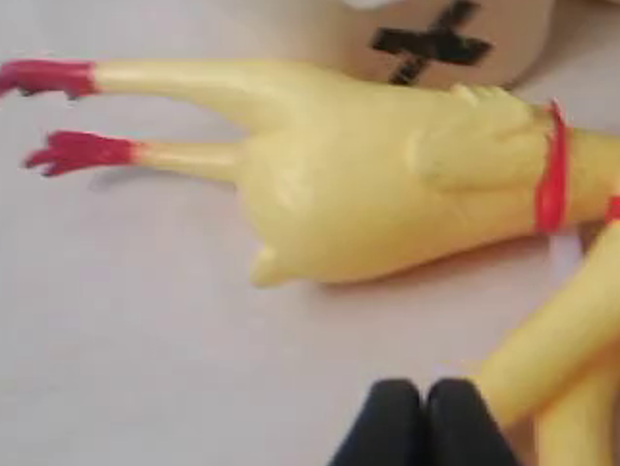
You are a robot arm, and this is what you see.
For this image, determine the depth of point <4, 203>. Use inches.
18.0 in from the camera.
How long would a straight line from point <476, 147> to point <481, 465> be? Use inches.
Approximately 10.2 in.
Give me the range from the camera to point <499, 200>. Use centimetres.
I'd say 35.2 cm.
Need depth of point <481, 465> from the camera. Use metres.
About 0.092 m from the camera.
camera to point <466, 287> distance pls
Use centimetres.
Somewhere near 39.3 cm.
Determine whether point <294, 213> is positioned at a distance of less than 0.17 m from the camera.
No.
